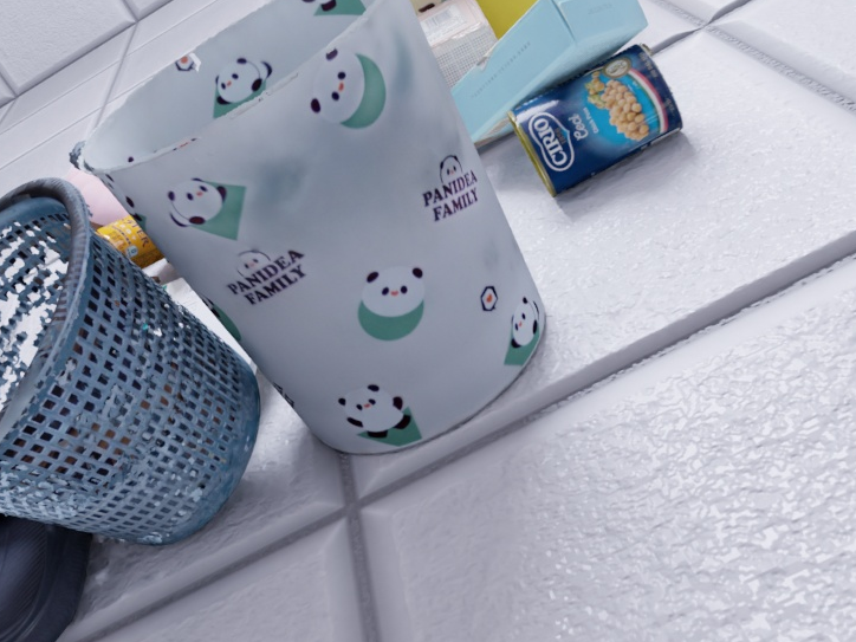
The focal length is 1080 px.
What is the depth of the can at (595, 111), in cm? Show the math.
Edges: (528, 155), (666, 81)
Real span ≈ 12.0 cm
Apparent span = √((666 - 528)² + (155 - 81)²) = 157 px
Distance from the camera = focal length × real span / apparent span = 1080 × 12.0 / 157 = 82.5 cm
